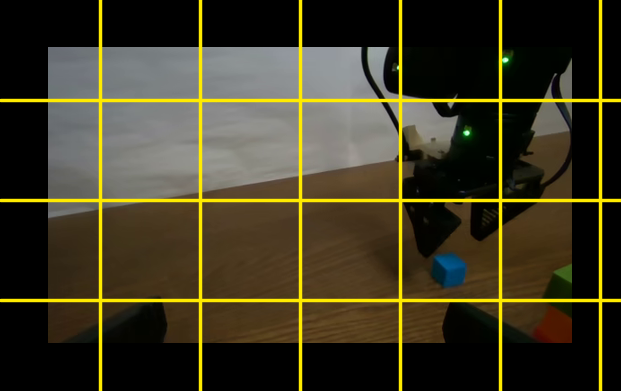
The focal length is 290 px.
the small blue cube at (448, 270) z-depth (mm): 325
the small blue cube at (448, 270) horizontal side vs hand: right
